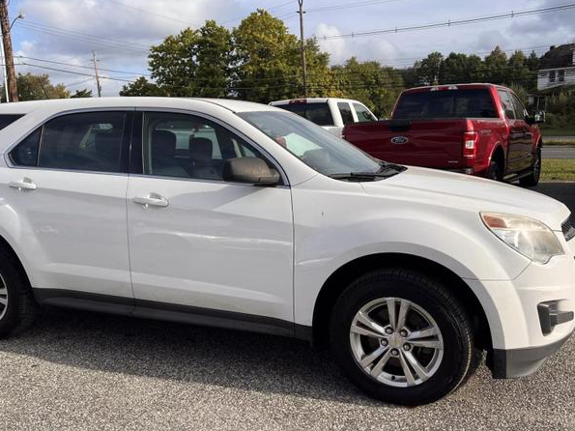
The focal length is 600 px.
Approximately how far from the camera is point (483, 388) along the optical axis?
144 inches

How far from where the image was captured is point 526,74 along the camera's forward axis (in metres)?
81.2

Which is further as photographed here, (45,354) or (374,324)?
(45,354)

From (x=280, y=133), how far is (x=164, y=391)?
179cm

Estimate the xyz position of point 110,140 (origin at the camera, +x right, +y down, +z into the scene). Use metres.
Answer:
(-1.22, -0.52, 4.11)

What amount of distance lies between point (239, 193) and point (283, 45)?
177 feet

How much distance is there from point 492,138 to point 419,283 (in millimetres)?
5908

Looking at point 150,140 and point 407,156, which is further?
point 407,156

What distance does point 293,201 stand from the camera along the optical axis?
11.6ft

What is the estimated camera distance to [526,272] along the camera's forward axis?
10.5 feet

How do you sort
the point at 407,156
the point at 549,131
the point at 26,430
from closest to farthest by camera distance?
the point at 26,430 < the point at 407,156 < the point at 549,131

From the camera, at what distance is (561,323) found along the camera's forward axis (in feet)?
10.8

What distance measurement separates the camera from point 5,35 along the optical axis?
18.5 m

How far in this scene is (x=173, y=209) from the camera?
12.3ft

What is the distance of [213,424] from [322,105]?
1018 cm

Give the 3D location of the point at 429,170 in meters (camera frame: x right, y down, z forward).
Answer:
(1.03, -0.33, 4.46)

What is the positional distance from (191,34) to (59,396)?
186 feet

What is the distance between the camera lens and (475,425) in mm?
3231

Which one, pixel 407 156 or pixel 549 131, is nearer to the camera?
pixel 407 156

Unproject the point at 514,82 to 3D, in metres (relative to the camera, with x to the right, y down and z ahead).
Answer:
(29.24, -17.17, 80.05)

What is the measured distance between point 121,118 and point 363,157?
1.76 m

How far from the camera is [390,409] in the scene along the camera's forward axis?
3425mm

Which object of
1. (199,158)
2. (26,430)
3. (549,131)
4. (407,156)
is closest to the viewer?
(26,430)
